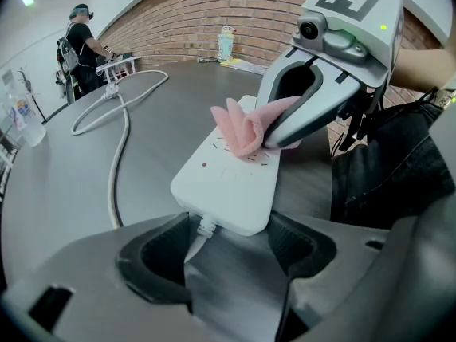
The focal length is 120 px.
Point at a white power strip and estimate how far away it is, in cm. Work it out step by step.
Location: (224, 188)
Opposite edges: (184, 165), (273, 197)
Apparent span = √((273 - 184)² + (197 - 165)²) = 95 px
Physical span ≈ 8.3 cm
Depth = focal length · physical span / apparent span = 120 · 8.3 / 95 = 10.5 cm
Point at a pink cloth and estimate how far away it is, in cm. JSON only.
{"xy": [256, 123], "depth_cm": 8.7}
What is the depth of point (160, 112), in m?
0.212
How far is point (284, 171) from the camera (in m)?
0.151
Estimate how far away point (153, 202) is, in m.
0.106
